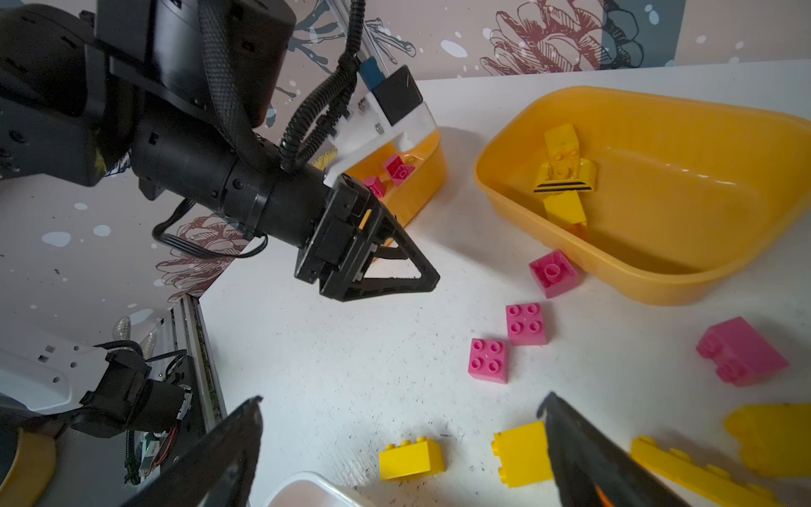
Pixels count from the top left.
Question: Printing this photo line by line beginning at the top, would the yellow block @ (519,446) start printing later than the dark pink square plastic brick @ (525,317)?
Answer: Yes

Question: In a top-to-bottom list of what's in the photo, would the dark pink square plastic brick @ (525,317) be placed ahead of the yellow block @ (519,446)?
Answer: Yes

